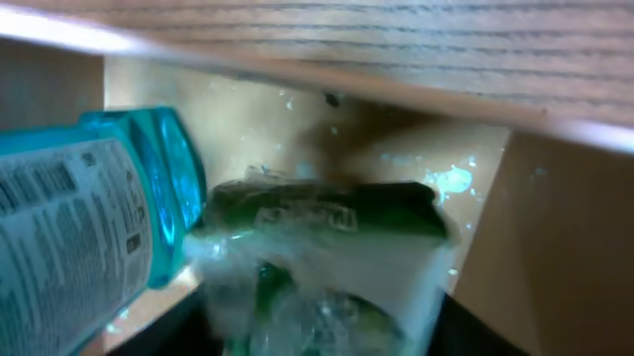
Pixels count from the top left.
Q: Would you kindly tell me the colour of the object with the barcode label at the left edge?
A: Teal blue, with a whitish label
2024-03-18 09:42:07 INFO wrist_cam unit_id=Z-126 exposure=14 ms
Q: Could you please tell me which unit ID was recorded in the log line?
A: The recorded unit ID is Z-126.
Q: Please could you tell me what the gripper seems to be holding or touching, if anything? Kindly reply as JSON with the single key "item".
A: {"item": "blurry green item with clear, shiny wrapping"}
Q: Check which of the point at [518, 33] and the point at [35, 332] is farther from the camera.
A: the point at [518, 33]
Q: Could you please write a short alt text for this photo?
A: A blurry close-up of a bottle and a shiny green-and-clear item in a box-like space with a stained bottom.
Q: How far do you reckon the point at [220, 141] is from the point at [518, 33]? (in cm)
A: 13.2 cm
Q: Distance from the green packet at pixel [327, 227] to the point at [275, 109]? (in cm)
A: 9.3 cm
